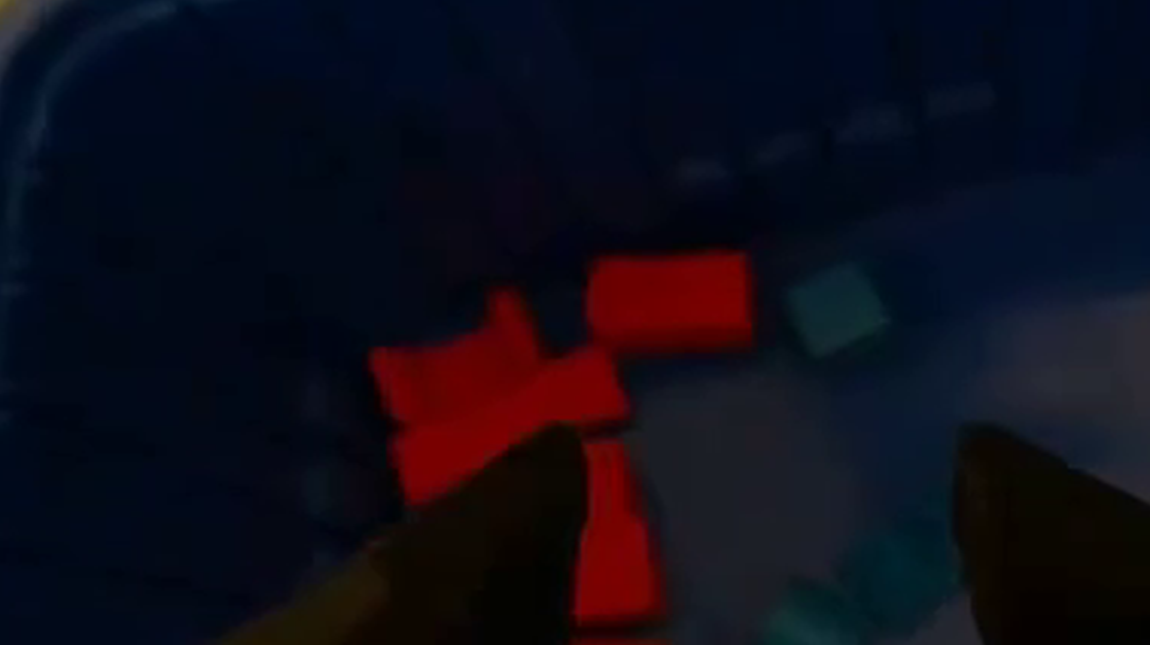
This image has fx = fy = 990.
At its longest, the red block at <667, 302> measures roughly 5.9 cm.
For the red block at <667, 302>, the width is 3.4 cm.
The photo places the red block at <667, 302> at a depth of 34.7 cm.
